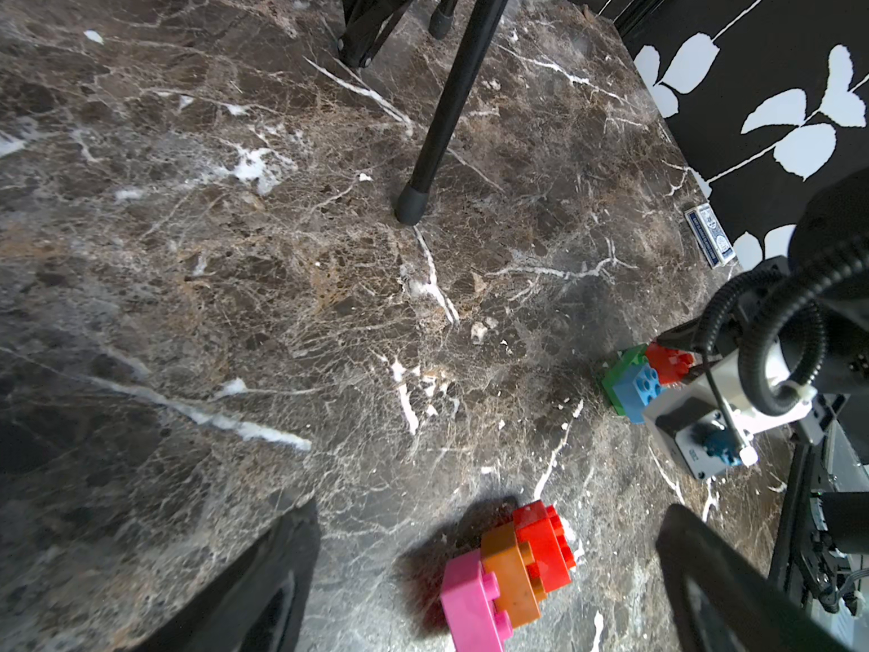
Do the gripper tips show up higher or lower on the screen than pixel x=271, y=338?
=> Lower.
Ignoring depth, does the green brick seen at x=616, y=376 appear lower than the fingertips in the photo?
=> No.
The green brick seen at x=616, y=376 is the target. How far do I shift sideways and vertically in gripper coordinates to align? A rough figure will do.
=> Right by 115 millimetres, down by 106 millimetres.
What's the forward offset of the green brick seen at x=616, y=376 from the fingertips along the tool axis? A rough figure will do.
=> Roughly 199 millimetres.
